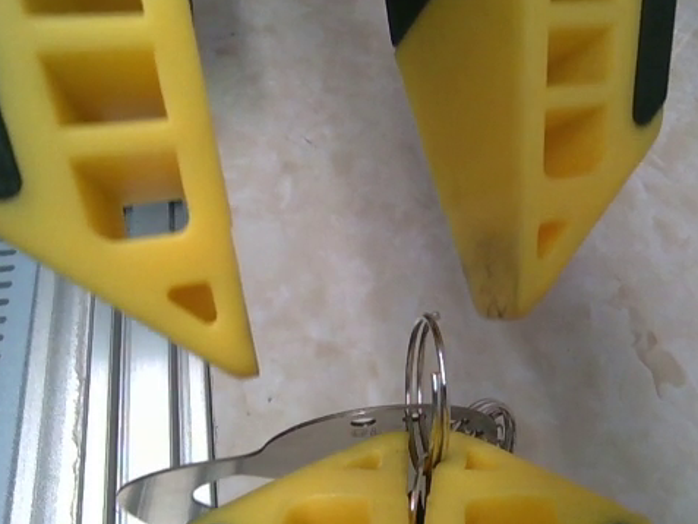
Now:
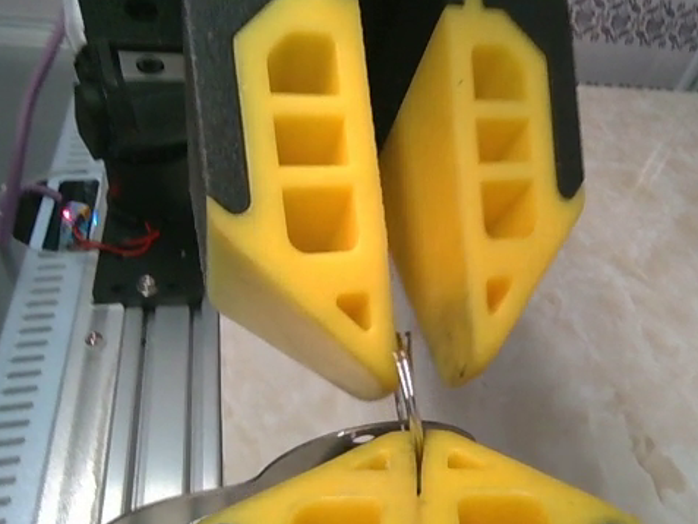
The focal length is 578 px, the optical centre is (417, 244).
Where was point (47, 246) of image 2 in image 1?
hidden
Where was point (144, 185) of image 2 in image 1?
hidden
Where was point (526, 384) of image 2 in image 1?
hidden
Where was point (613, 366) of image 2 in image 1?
[620, 258]
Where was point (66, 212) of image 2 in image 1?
hidden
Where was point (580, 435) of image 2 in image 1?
[580, 330]
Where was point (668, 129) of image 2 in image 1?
out of view
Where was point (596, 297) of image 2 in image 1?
hidden
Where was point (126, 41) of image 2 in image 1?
moved
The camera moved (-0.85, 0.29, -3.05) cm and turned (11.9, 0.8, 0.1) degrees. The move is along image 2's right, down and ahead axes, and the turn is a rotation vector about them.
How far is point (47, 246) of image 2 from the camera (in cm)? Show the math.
Same point in image 1: hidden, so can't triangulate
Estimated depth ≈ 41.3 cm
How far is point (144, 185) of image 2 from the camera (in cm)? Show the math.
Same point in image 1: hidden, so can't triangulate
Estimated depth ≈ 39.9 cm
